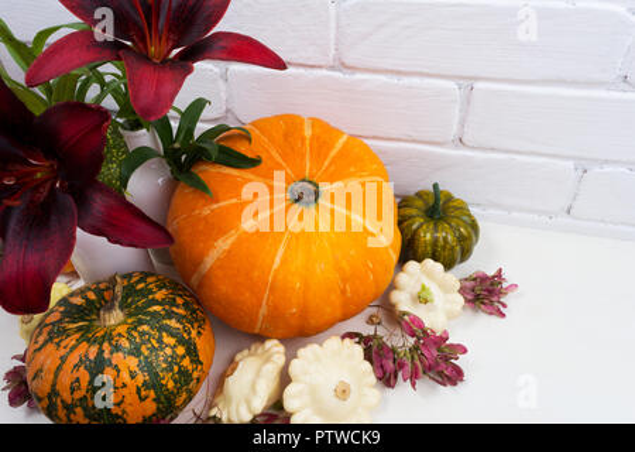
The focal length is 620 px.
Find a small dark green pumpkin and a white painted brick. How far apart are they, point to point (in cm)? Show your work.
Small dark green pumpkin: pixel (438, 228), depth ~ 63.0 cm
White painted brick: pixel (350, 100), depth ~ 65.2 cm
Gap across the image ~ 16.0 cm
Depth gap = 65.2 - 63.0 = 2.2 cm
Straight-line distance = sqrt(gap across the image**2 + depth gap**2) = sqrt(16.0**2 + 2.2**2) = 16.2 cm
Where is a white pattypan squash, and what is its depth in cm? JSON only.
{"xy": [330, 384], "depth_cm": 50.5}
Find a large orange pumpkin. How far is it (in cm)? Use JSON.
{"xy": [289, 230], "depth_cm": 52.8}
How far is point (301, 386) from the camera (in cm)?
50.5
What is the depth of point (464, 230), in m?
0.631
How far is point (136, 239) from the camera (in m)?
0.436
